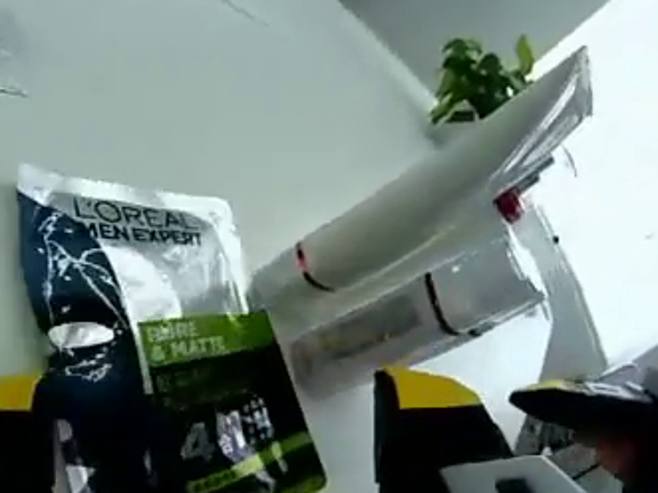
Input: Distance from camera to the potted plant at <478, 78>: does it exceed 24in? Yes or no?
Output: yes
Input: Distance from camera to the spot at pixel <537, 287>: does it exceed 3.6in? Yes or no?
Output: yes
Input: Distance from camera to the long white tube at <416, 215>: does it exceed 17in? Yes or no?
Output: no
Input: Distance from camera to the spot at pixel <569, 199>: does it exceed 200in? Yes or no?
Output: no
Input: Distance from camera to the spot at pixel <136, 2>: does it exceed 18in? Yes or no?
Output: no
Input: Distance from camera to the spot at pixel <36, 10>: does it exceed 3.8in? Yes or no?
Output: yes
